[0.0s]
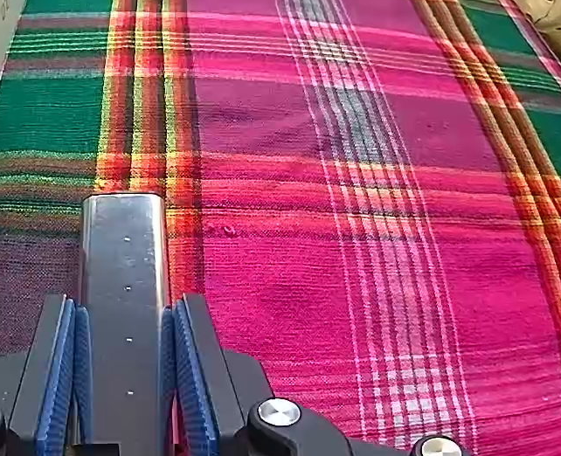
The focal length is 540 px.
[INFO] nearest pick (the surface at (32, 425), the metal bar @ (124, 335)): the surface at (32, 425)
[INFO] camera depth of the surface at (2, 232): 5.2 inches
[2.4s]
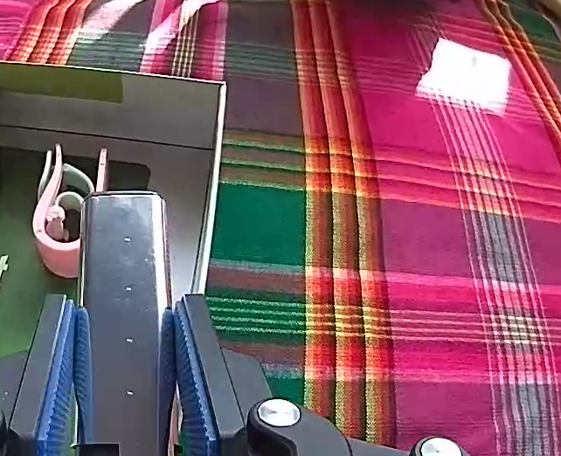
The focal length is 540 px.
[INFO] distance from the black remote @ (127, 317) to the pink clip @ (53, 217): 2.6 inches
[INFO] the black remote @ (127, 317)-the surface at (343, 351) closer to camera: the black remote @ (127, 317)
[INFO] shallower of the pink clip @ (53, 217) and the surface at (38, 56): the pink clip @ (53, 217)
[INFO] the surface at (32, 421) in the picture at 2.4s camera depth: 2.8 inches
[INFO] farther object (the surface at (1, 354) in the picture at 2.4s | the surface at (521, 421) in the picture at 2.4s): the surface at (521, 421) in the picture at 2.4s
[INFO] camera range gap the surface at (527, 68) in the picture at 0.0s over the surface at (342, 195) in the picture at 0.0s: 2.8 inches
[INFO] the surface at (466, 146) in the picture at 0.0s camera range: 7.5 inches
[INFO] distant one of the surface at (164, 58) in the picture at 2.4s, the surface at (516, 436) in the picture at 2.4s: the surface at (164, 58) in the picture at 2.4s
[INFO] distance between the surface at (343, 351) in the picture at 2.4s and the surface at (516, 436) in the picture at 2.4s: 2.9 inches
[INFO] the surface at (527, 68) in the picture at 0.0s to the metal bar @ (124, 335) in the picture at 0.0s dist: 8.7 inches
